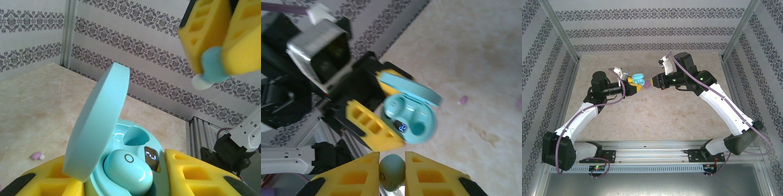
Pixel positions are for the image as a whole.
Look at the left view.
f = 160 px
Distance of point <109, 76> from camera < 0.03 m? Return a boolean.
False
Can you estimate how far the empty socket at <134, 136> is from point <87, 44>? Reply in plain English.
Estimated: 0.782 m.
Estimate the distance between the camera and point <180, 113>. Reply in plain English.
Roughly 0.801 m from the viewpoint.
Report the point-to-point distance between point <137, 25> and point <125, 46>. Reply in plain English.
Around 0.110 m, point to point.
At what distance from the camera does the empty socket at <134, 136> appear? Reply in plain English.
Estimated at 0.102 m.
